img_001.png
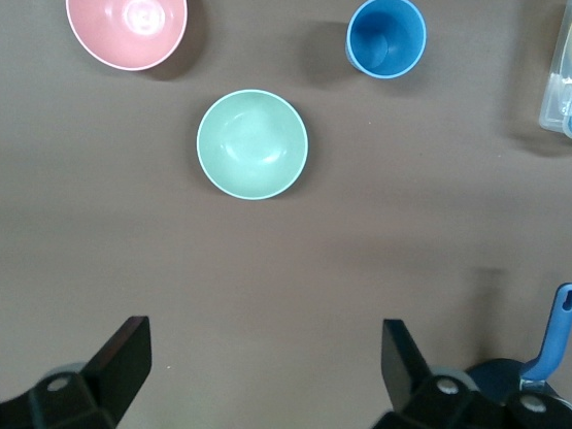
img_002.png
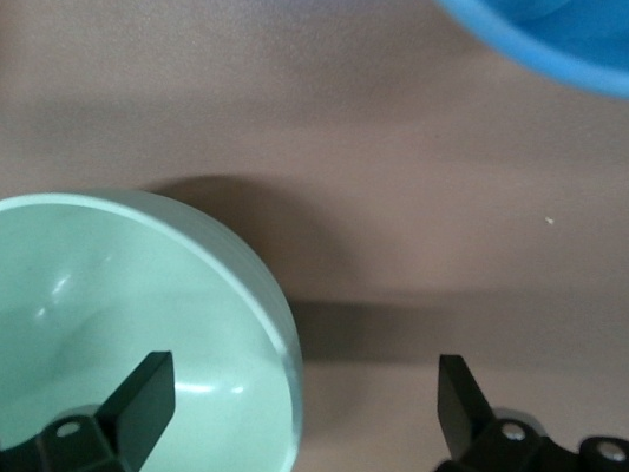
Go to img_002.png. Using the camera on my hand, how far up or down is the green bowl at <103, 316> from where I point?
Up by 0.5 centimetres

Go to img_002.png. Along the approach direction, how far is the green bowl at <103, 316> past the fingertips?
About 3.5 centimetres

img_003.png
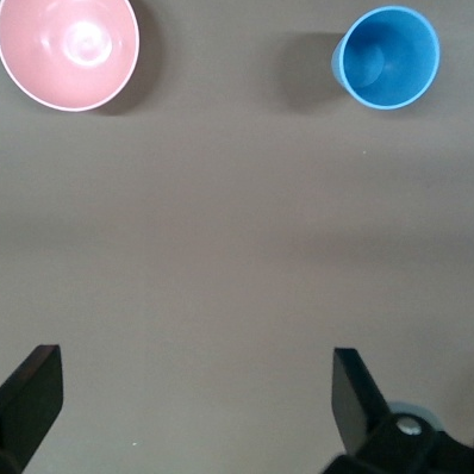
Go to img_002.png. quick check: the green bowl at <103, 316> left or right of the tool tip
Left

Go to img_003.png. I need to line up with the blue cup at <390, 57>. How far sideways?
Right by 17.3 centimetres

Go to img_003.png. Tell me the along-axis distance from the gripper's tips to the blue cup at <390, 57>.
About 32.0 centimetres

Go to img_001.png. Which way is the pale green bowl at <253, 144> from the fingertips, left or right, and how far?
Left by 4.4 centimetres

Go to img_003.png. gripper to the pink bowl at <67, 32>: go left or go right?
Left

